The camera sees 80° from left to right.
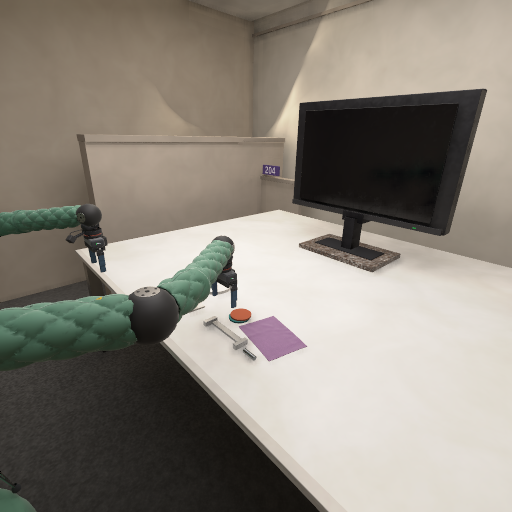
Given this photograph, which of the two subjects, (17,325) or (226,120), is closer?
(17,325)

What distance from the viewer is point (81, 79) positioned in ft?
8.594

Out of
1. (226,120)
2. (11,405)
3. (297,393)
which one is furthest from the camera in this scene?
(226,120)

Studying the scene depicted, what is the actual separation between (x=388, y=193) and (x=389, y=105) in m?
0.445

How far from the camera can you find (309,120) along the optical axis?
75.57 inches

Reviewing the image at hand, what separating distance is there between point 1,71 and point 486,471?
3.448m

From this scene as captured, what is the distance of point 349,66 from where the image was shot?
2.860 m

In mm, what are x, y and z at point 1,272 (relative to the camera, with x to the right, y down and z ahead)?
(-2202, 143, 2629)

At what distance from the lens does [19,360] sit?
1.686 ft

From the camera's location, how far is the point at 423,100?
144.7 centimetres

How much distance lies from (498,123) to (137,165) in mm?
2753

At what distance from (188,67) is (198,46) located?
24.9cm

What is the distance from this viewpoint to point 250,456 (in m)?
1.444

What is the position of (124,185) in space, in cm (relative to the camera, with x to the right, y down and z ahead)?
(-108.8, -58.3, 251.4)

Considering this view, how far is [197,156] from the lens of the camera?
2886mm

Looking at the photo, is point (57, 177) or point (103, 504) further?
point (57, 177)

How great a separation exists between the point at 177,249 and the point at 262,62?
9.457ft

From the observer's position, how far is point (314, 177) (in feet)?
6.538

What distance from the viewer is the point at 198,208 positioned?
3.058 metres

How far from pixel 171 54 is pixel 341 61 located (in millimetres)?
1681

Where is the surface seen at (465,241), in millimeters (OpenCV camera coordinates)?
(1719, -119, 2493)

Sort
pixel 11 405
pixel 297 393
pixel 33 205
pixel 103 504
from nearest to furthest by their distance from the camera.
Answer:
pixel 297 393
pixel 103 504
pixel 11 405
pixel 33 205

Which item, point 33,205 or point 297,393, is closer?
point 297,393
